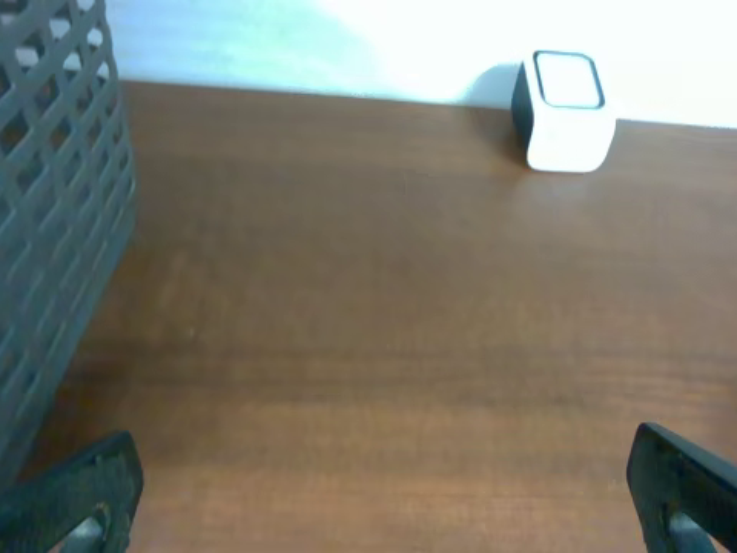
What's the depth to point <361, 168>? No need to be exact. Reply in plain English.
The depth at point <361, 168> is 52cm.

What's the depth to point <576, 71>? No need to be exact. Reply in plain English.
The depth at point <576, 71> is 53cm.

What's the depth to point <392, 389>? No need to be exact. Reply in plain English.
The depth at point <392, 389> is 35cm.

What's the depth to point <495, 248>? No need to be exact. Reply in plain English.
The depth at point <495, 248> is 45cm.

